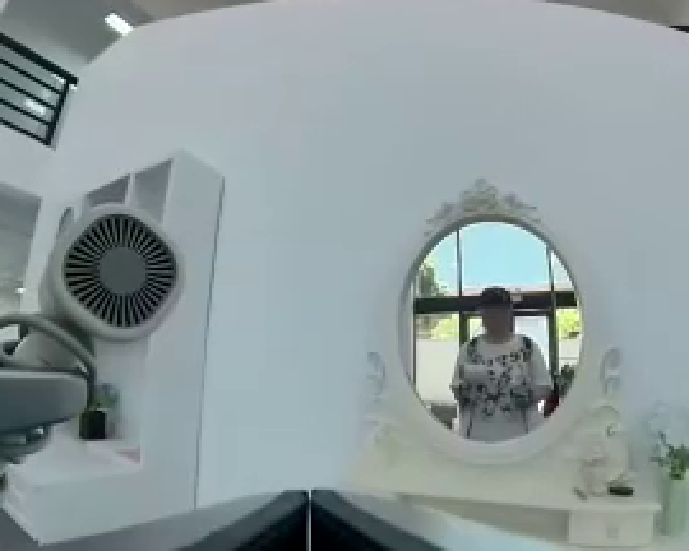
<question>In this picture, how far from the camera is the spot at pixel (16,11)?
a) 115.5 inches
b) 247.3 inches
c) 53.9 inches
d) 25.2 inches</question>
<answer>a) 115.5 inches</answer>
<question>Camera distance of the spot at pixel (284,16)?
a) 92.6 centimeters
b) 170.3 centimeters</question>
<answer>b) 170.3 centimeters</answer>
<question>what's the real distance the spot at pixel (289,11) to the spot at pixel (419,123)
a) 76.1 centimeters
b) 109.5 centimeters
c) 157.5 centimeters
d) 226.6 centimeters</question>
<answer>b) 109.5 centimeters</answer>
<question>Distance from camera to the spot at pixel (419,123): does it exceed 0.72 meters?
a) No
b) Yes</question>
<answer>b) Yes</answer>
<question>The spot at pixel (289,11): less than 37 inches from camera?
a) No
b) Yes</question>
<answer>a) No</answer>
